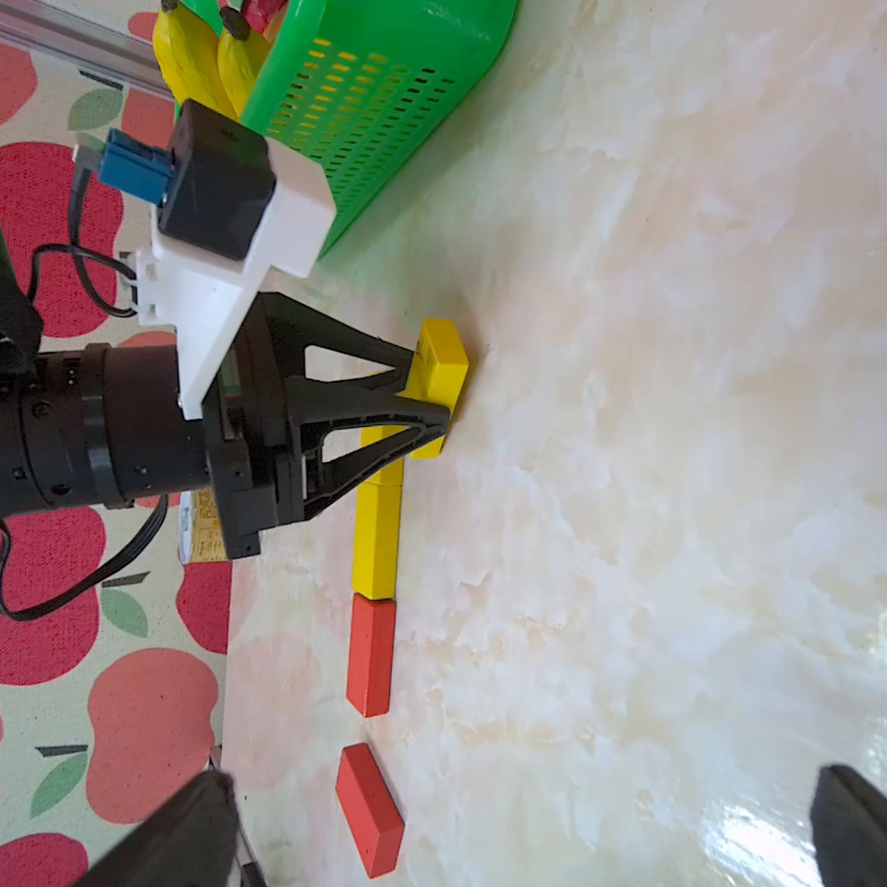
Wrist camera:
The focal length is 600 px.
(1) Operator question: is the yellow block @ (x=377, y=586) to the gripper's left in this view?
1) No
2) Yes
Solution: 2
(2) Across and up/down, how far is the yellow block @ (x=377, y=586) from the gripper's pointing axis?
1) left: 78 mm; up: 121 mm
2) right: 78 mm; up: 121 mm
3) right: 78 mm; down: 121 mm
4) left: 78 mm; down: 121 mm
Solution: 4
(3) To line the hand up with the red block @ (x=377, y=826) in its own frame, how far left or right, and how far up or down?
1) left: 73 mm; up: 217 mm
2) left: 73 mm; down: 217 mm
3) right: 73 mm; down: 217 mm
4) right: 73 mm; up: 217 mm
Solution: 2
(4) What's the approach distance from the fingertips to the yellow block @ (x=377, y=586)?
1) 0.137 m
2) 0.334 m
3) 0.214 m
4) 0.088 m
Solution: 3
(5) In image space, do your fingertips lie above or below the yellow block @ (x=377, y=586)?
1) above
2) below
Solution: 2
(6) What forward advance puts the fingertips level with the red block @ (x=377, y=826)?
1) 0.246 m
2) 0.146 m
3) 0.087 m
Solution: 2
